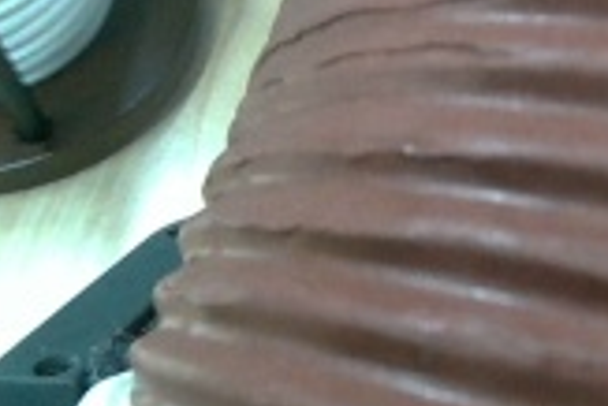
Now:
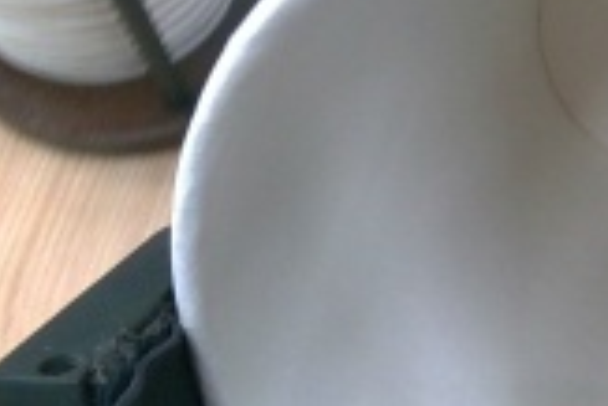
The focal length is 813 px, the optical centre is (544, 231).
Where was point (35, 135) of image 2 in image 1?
out of view
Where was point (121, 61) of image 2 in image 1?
out of view
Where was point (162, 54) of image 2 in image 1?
[11, 75]
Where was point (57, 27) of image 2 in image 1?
out of view
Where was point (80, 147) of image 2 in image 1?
out of view
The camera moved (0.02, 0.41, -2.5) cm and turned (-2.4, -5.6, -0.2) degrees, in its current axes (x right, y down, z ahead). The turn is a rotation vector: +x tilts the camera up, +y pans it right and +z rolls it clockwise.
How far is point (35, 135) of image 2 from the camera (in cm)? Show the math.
Match in image 1: out of view, so can't triangulate
Estimated depth ≈ 22.7 cm
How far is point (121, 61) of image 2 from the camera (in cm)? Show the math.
Match in image 1: out of view, so can't triangulate
Estimated depth ≈ 21.8 cm
